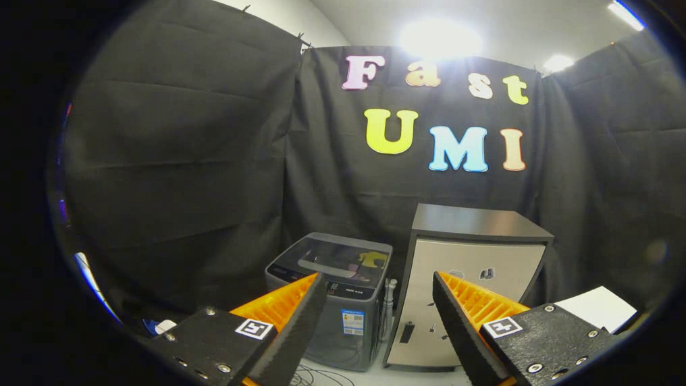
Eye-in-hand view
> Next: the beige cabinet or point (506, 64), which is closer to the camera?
The beige cabinet
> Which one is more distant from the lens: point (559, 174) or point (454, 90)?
Point (454, 90)
